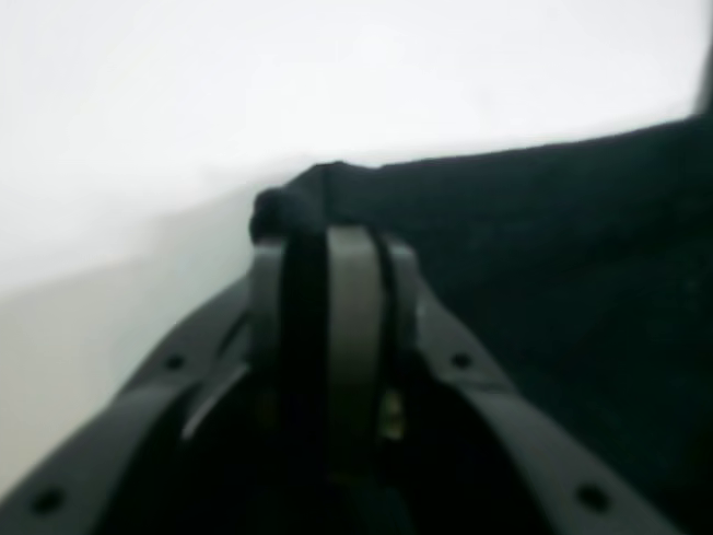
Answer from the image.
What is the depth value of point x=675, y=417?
14.2 centimetres.
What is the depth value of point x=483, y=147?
13.5 centimetres.
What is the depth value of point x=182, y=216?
12.5 centimetres.
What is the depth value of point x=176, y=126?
12.5 centimetres.
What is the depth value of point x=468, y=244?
13.4 centimetres.
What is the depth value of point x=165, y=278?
12.4 centimetres.
